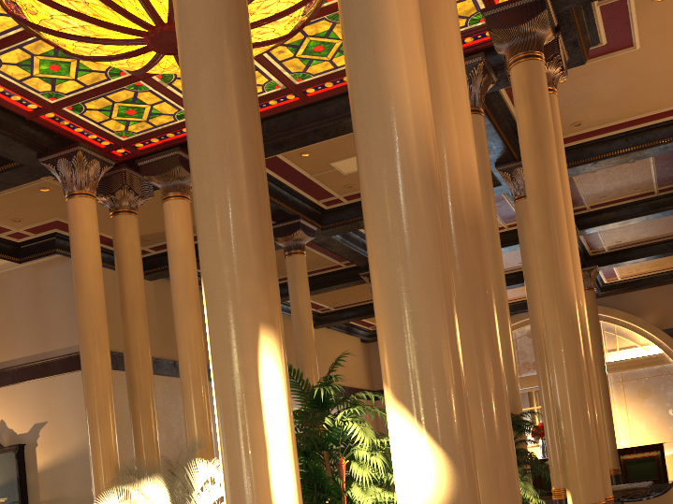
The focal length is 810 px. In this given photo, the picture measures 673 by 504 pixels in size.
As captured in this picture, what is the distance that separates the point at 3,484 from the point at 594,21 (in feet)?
40.1

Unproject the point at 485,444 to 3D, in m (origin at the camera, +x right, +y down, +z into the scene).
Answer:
(0.75, 0.94, 3.89)

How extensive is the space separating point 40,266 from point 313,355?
5.46m

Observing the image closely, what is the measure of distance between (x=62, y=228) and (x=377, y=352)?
14479mm

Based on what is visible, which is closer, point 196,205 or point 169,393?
point 196,205

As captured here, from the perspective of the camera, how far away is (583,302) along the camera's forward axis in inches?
339

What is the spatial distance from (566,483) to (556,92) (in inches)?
171

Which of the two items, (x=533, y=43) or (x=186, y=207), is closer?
(x=533, y=43)

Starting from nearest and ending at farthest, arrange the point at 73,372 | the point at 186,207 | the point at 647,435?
1. the point at 186,207
2. the point at 73,372
3. the point at 647,435

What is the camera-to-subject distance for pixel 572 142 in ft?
42.7

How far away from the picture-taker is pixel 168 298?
17.0 m

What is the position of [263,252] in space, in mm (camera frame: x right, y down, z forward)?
(-329, 11, 3787)

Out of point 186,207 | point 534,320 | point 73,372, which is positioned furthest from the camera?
point 73,372

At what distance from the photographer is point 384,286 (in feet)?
11.2

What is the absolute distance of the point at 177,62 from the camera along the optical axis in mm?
8447

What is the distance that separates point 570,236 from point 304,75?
3.66 meters

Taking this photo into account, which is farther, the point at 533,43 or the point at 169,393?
the point at 169,393

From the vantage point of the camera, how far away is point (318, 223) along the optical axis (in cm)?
1463

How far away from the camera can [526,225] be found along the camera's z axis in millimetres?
12450

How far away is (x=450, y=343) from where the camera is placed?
10.9ft

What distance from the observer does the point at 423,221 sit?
3426 mm

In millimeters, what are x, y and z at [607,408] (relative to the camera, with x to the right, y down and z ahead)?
(6579, 3699, 18993)

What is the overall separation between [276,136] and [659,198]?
874 centimetres
